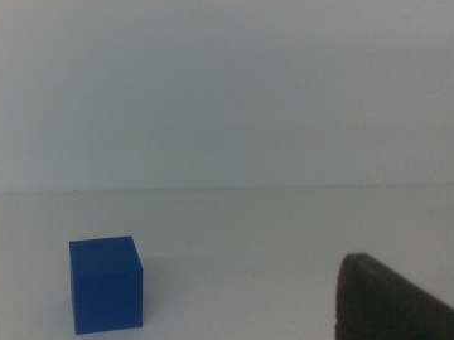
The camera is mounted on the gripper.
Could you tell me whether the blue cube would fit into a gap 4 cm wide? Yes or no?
No.

